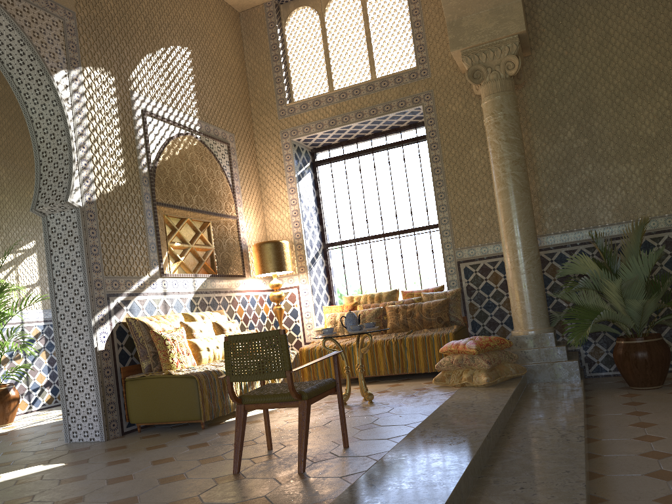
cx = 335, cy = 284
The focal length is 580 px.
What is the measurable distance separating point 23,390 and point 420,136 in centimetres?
988

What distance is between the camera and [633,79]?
9614 millimetres

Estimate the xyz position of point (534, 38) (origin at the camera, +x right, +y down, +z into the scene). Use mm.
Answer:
(3493, -4330, 10225)

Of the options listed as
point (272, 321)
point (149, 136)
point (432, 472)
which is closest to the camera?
point (432, 472)

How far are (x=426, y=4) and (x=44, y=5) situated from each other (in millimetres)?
6653

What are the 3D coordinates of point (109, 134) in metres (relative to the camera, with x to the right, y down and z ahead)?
(-3.29, -2.18, 8.43)

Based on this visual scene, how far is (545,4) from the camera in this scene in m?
10.1

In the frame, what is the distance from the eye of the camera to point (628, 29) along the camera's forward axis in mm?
9651

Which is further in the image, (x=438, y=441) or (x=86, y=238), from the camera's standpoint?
(x=86, y=238)

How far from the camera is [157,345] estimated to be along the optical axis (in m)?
7.86

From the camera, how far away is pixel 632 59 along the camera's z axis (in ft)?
31.6

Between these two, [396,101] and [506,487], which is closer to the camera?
[506,487]

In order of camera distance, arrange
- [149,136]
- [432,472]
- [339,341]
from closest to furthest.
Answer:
[432,472], [149,136], [339,341]

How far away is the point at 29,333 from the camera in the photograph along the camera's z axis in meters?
12.6

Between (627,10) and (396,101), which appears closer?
(627,10)

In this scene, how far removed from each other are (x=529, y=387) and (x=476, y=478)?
4.40 meters

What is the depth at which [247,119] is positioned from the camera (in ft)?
40.3

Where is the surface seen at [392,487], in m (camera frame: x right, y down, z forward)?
(0.40, 1.45, 4.15)

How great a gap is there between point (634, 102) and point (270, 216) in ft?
23.2

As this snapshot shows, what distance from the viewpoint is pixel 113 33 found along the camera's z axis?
8813 mm

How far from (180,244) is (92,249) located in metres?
2.28

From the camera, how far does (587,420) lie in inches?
273

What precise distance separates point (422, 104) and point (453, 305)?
388 centimetres
